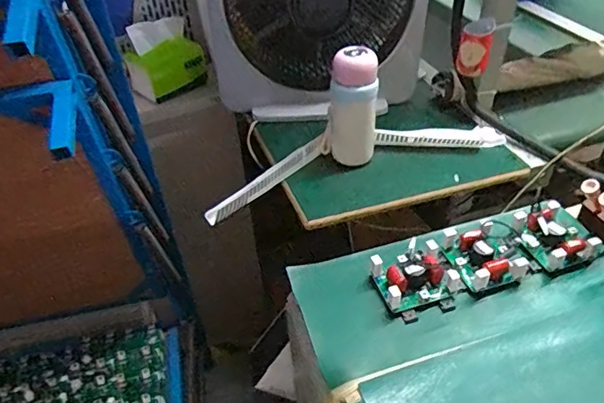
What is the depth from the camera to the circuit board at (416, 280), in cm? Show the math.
Opposite edges: (383, 304), (458, 272)
Physical span across the view ≈ 9.7 cm
Apparent span = sqrt((458 - 383)^2 + (304 - 272)^2) = 82 px
Focal length ≈ 500 px
Distance = focal length * physical span / apparent span = 500 * 9.7 / 82 = 59.1 cm
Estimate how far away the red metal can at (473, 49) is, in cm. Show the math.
Opposite edges: (482, 18), (467, 78)
Physical span across the view ≈ 10.4 cm
Apparent span = sqrt((482 - 467)^2 + (78 - 18)^2) = 62 px
Distance = focal length * physical span / apparent span = 500 * 10.4 / 62 = 83.9 cm
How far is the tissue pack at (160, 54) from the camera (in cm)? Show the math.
Opposite edges: (161, 18), (160, 103)
Physical span across the view ≈ 17.4 cm
Apparent span = sqrt((161 - 160)^2 + (103 - 18)^2) = 85 px
Distance = focal length * physical span / apparent span = 500 * 17.4 / 85 = 102.4 cm
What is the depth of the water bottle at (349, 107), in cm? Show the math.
Opposite edges: (356, 46), (350, 167)
Physical span across the view ≈ 19.1 cm
Apparent span = sqrt((356 - 350)^2 + (167 - 46)^2) = 121 px
Distance = focal length * physical span / apparent span = 500 * 19.1 / 121 = 78.9 cm
